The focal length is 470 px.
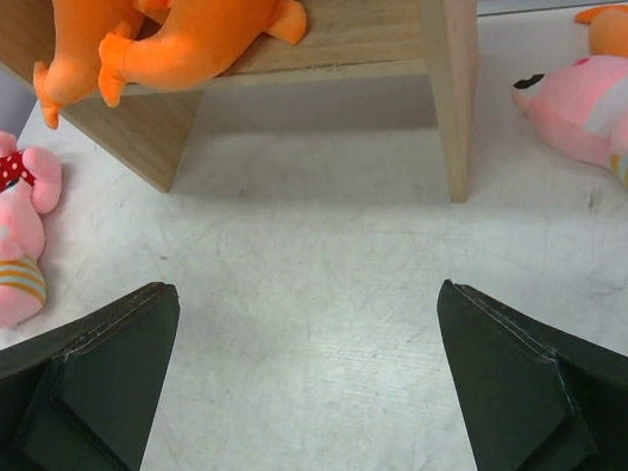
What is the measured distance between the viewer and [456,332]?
5.38 inches

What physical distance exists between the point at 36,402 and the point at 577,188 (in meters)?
0.492

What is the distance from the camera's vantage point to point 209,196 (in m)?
0.606

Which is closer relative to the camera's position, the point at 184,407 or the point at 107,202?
the point at 184,407

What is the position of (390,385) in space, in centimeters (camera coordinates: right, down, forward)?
(7.2, 14.1, 44.3)

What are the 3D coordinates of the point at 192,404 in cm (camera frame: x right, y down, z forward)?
(-13.1, 18.2, 50.2)

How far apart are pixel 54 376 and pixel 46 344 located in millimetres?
15

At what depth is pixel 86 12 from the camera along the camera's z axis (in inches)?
14.79

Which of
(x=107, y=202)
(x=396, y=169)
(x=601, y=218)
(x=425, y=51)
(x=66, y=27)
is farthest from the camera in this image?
(x=107, y=202)

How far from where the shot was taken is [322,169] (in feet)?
1.854

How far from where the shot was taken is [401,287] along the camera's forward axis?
1.565ft

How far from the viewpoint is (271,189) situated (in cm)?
57.7

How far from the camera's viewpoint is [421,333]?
45.2cm

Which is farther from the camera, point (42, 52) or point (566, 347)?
point (42, 52)

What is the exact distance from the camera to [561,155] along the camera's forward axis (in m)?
0.474

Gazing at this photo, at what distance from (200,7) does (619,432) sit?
13.65 inches

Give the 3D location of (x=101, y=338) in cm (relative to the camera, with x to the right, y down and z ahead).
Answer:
(-4.4, 2.1, 9.7)

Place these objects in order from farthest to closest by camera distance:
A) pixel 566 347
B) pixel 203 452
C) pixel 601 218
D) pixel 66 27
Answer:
pixel 203 452, pixel 601 218, pixel 66 27, pixel 566 347

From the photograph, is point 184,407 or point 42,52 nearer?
point 42,52

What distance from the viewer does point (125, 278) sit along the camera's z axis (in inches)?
23.62

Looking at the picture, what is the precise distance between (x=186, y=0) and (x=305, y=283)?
298mm

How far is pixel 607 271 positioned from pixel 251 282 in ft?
1.162

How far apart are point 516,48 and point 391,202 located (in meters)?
0.238
